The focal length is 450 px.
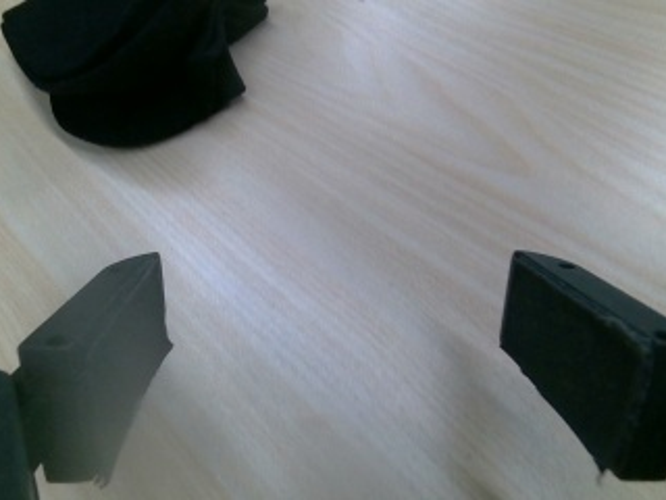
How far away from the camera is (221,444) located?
4.21 inches

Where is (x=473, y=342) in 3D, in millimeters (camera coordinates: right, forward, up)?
(37, 123, -25)

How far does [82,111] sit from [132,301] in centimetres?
11.8

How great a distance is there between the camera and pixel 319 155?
15.6cm

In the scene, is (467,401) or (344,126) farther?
(344,126)

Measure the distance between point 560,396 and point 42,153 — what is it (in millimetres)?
171

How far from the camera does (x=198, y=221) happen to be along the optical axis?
5.52 inches

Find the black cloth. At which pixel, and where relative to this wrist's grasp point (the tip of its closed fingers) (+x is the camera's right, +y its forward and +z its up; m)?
[130,63], offset (-0.063, 0.024, 0.065)

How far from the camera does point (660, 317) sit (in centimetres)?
7.0

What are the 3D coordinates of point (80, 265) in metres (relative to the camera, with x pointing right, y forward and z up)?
(-0.076, 0.130, -0.005)

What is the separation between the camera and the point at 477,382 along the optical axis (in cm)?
11.8

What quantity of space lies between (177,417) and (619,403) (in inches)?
3.61

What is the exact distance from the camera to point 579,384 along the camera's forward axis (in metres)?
0.076

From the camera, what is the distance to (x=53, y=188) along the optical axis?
5.72 inches

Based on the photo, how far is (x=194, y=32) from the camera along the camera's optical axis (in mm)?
147

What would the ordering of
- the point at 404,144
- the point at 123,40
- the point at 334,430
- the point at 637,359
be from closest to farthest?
the point at 637,359 → the point at 334,430 → the point at 123,40 → the point at 404,144

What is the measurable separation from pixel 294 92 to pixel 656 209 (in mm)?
127

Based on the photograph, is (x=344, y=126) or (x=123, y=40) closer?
(x=123, y=40)
